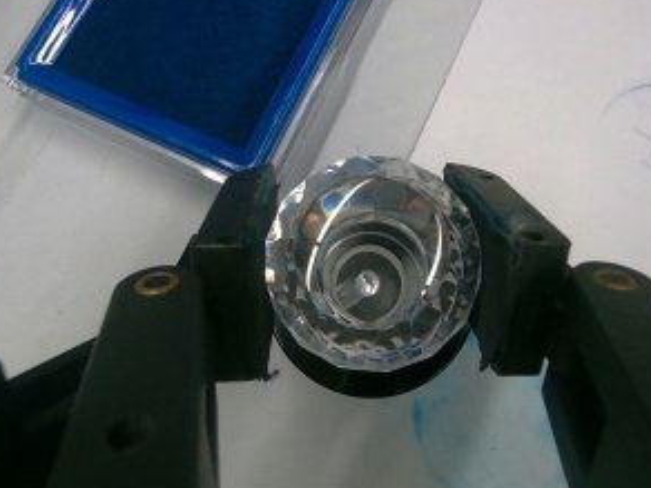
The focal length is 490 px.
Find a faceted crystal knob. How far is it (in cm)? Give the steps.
Position in the image: (371, 241)
Endpoints: (372, 157), (372, 371)
Span in pixels = 371 - 157 = 214 px
True span: about 4.0 cm
Depth = focal length * true span / span in pixels = 490 * 4.0 / 214 = 9.2 cm
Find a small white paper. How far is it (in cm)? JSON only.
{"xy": [625, 94], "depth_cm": 15.0}
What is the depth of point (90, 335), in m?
0.143
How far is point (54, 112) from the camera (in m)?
0.158
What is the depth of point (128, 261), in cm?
14.7
